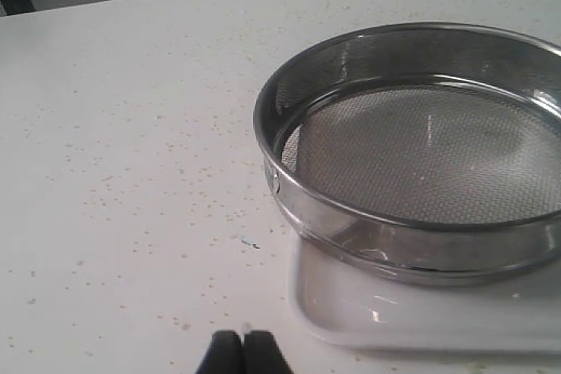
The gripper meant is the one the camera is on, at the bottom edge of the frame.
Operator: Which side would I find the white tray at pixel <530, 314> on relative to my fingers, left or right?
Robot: Right.
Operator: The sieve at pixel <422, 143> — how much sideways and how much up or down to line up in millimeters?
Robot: Right: 119 millimeters / up: 2 millimeters.
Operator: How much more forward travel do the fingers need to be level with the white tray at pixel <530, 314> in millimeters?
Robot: Approximately 131 millimeters.
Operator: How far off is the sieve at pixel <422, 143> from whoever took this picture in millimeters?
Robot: Approximately 345 millimeters.
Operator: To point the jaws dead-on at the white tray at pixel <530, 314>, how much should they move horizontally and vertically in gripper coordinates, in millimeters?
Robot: Right: 143 millimeters / down: 60 millimeters.
